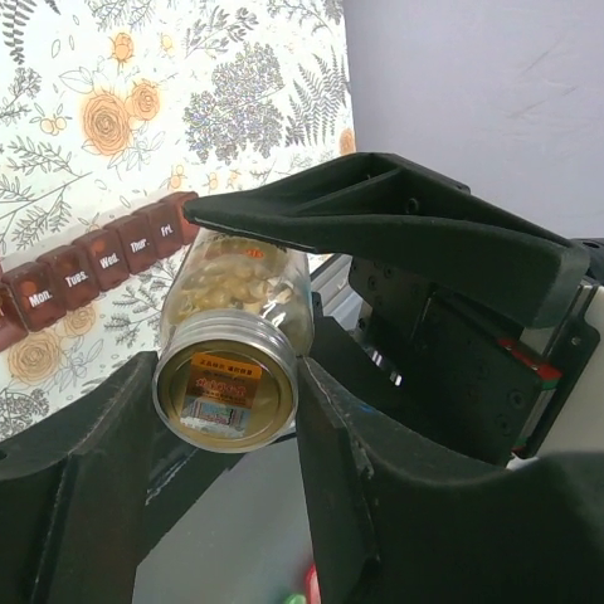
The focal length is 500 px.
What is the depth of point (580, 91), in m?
0.506
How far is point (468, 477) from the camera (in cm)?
6.6
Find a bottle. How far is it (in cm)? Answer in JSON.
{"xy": [235, 324], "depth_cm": 13.0}
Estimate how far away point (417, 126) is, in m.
0.620
